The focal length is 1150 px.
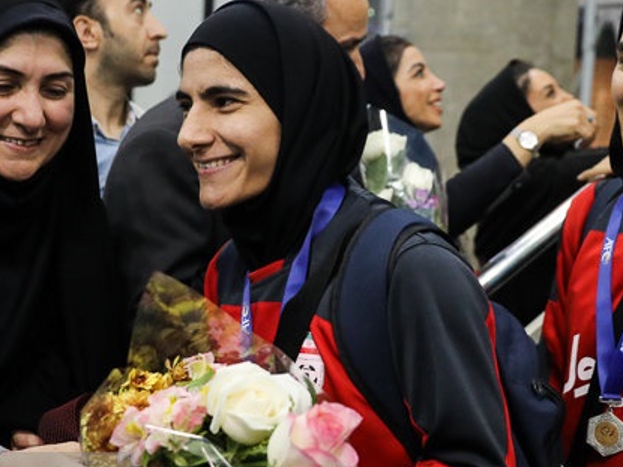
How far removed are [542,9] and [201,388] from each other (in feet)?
19.2

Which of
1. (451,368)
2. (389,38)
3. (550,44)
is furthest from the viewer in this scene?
(550,44)

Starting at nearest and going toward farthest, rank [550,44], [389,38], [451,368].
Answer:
[451,368], [389,38], [550,44]

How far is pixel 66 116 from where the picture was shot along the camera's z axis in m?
1.87

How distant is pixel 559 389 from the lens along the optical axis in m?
1.93

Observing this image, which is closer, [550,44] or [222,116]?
[222,116]

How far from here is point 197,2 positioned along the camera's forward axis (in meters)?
7.83

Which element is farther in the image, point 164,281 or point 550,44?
point 550,44

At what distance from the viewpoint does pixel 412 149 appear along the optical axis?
2.90m

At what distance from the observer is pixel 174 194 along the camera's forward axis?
2.12 m

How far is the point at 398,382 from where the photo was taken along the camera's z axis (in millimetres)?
1570

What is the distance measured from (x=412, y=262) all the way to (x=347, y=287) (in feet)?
0.33

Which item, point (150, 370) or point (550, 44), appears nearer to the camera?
point (150, 370)

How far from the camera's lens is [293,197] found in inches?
66.6

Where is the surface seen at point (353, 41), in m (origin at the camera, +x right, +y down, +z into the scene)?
(0.10, -0.46, 2.76)

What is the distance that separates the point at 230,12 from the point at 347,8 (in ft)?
3.16

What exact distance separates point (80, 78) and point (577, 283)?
90cm

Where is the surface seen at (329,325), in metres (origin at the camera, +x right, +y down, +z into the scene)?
(0.03, 0.13, 1.59)

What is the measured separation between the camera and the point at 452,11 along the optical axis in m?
6.89

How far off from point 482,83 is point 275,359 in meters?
5.56

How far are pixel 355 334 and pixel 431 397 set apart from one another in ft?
0.47

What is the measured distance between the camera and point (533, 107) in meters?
4.34

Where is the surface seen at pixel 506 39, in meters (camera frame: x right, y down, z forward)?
(1.17, -1.16, 6.80)
